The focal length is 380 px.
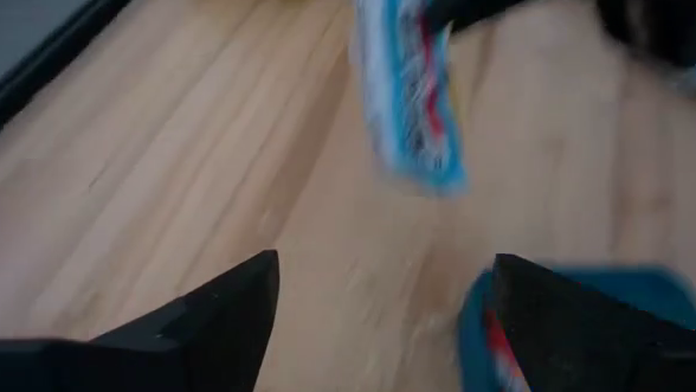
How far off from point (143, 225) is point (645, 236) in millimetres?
400

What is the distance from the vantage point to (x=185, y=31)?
16.30 inches

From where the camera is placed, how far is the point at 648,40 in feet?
0.62

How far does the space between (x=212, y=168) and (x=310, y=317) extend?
152mm

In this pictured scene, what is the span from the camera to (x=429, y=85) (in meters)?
0.17

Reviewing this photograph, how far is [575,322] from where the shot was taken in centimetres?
7.1

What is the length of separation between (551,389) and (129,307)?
0.28m

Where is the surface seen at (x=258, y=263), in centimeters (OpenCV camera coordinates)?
(-2.2, 1.7, 9.6)

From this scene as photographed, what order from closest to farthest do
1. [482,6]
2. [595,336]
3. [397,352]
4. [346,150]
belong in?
[595,336] < [482,6] < [397,352] < [346,150]

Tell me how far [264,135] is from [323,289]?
15.1 centimetres

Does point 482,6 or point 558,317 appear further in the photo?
point 482,6

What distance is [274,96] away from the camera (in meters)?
0.37

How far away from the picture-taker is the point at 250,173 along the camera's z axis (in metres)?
0.33

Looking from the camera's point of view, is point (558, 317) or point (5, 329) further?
point (5, 329)

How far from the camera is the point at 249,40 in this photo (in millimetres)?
408

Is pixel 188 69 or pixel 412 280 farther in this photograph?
pixel 188 69

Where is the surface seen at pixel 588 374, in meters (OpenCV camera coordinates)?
(0.044, 0.033, 0.068)

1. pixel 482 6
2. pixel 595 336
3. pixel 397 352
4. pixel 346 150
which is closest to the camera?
pixel 595 336

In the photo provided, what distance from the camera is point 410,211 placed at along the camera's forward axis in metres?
0.31

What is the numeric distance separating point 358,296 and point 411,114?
0.15m

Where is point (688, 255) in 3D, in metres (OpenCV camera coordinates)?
(0.268, 0.047, 0.292)

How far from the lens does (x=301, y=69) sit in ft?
1.27

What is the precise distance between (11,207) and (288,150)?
0.22m
